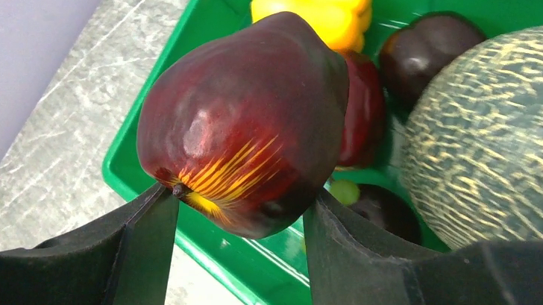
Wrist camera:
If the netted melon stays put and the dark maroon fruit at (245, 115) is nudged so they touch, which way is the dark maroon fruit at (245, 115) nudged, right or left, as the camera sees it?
right
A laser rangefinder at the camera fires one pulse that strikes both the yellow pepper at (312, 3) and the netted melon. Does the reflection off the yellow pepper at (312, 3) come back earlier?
no
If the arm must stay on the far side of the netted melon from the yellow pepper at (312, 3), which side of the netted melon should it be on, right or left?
right
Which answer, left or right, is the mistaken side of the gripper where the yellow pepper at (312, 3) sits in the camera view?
left
